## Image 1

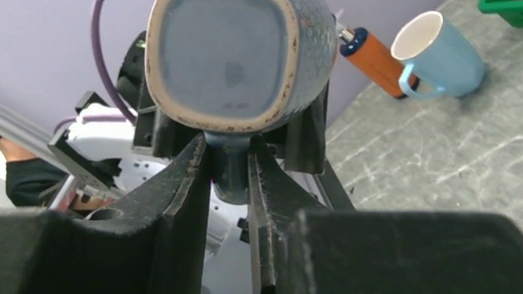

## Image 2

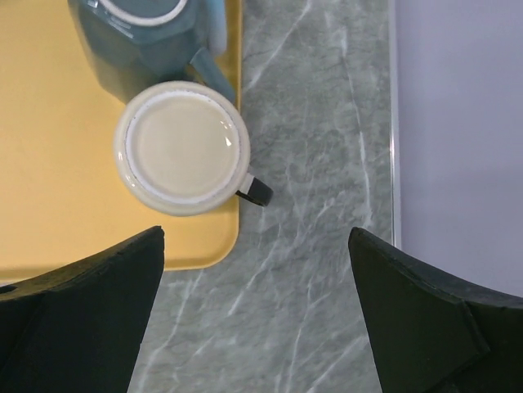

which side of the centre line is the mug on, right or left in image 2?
Left.
